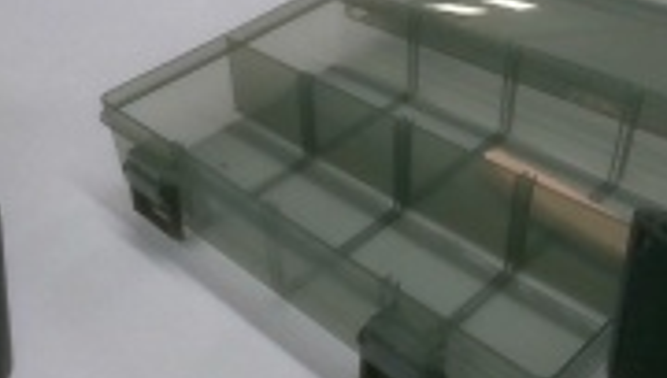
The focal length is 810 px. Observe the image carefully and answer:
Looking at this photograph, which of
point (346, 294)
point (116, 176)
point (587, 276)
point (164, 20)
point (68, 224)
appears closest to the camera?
point (346, 294)

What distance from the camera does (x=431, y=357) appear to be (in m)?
0.21

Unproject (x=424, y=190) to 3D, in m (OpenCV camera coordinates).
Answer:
(0.031, 0.001, 0.293)

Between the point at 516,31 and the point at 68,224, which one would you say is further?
the point at 516,31

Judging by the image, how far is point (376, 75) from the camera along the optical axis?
38.1 cm

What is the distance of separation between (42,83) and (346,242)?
199 mm

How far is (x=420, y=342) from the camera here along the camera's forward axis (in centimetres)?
21.2

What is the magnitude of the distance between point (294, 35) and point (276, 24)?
0.52 inches

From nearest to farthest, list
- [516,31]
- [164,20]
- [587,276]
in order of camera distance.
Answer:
1. [587,276]
2. [516,31]
3. [164,20]

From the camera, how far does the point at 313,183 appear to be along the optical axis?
0.32 m

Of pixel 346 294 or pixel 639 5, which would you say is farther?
pixel 639 5

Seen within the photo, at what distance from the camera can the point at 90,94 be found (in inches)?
15.16

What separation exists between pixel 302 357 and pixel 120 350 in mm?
60

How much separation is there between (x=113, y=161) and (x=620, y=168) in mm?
202

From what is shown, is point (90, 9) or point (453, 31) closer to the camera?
point (453, 31)

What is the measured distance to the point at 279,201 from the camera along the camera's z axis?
31.2 cm

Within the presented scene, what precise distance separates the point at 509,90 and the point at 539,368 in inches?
4.84

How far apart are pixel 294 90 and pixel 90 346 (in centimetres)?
12.6

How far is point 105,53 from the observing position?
417 mm

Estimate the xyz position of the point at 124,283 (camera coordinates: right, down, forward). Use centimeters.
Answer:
(-7.5, 3.4, 28.2)

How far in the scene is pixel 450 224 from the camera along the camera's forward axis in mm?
292

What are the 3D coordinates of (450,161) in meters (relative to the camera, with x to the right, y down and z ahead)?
(0.038, -0.009, 0.274)

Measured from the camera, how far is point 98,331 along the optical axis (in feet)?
0.87
